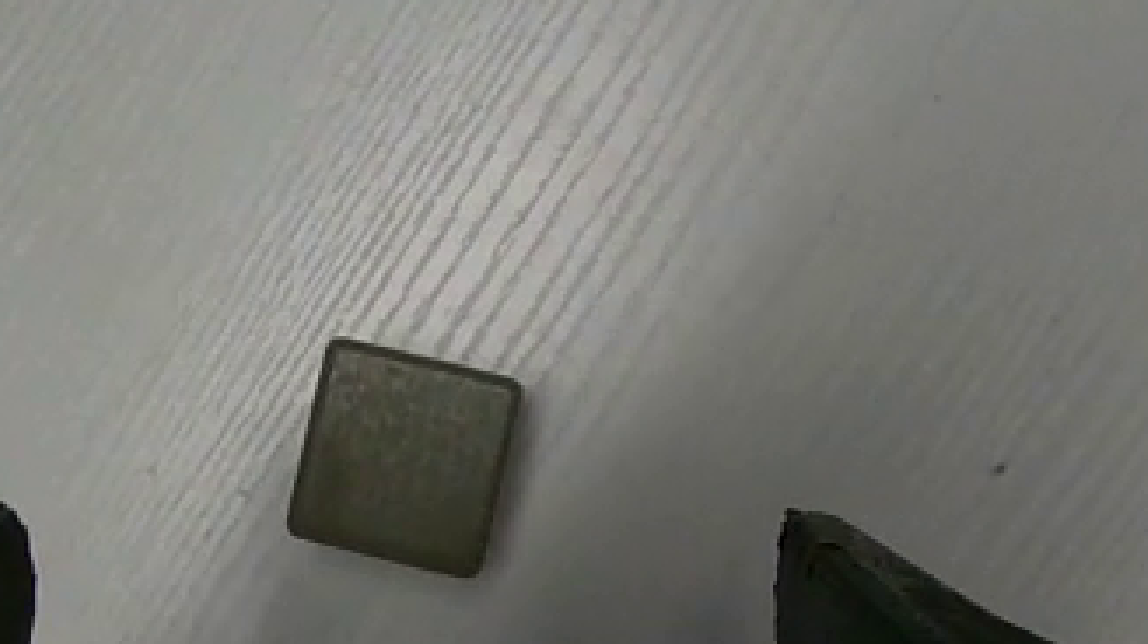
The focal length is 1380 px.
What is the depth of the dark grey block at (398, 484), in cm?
19.7
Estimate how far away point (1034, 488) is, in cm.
21.8
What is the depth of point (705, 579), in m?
0.222
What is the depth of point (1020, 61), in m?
0.219
